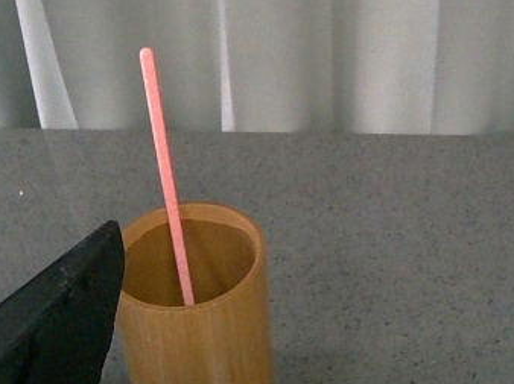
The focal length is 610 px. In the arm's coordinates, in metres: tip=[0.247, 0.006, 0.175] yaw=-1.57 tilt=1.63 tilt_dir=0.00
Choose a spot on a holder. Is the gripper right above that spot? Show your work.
Holder: pixel (196, 361)
Where the gripper would land: below the image
Offset right in the image ≈ -0.069 m
Offset up in the image ≈ 0.125 m
Image right, in the arm's axes = (cos(yaw), sin(yaw)) = (cos(-1.57), sin(-1.57)) = (0.001, -1.000)
Image up, in the arm's axes = (-sin(yaw), cos(yaw)) = (1.000, 0.001)
Move = offset right × image right + offset up × image up = -0.069 × (0.001, -1.000) + 0.125 × (1.000, 0.001) = (0.125, 0.069) m
Target = tip + move = (0.247, 0.006) + (0.125, 0.069) = (0.372, 0.075) m
Length of the move = √(0.125² + 0.069²) = 0.143 m
Lined up (within 0.02 m)? 0.143 ≥ 0.02, so no
